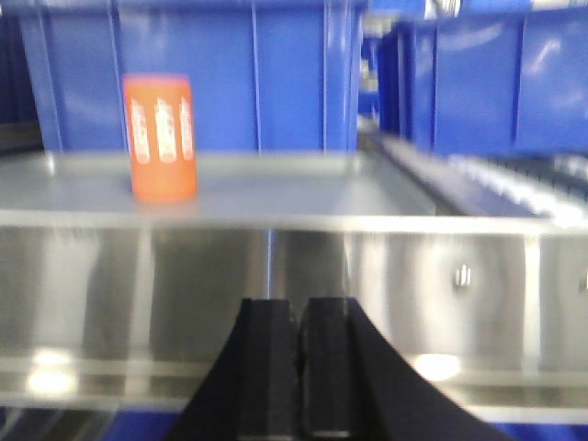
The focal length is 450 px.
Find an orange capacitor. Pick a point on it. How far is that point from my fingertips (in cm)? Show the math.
Where the fingertips would meet: at (294, 318), depth ≈ 12.0 cm
Orange capacitor: at (158, 100), depth ≈ 30.6 cm
Ahead = object depth − fingertip depth = 30.6 − 12.0 = 18.6 cm
Right of the fingertips ≈ -9.1 cm
Down from the fingertips ≈ -10.0 cm
Total distance = √(ahead² + right² + down²) = √(18.6² + (-9.1)² + (-10.0)²) = 23.0 cm
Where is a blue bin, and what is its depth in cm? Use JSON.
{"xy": [270, 66], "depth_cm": 44.3}
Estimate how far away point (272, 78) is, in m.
0.447
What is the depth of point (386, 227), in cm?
20.1
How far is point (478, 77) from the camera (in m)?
0.576
